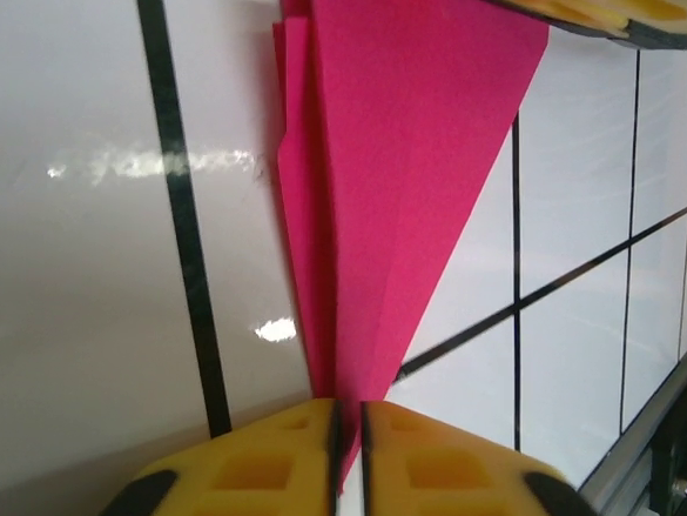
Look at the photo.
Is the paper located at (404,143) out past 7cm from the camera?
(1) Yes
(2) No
1
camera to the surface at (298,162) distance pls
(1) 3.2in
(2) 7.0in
1
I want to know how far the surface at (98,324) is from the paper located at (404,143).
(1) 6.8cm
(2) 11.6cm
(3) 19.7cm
1
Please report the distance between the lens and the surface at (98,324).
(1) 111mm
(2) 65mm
2
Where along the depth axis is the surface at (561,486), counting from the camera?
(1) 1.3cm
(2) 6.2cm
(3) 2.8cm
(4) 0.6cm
2
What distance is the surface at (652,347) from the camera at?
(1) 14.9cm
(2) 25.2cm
2
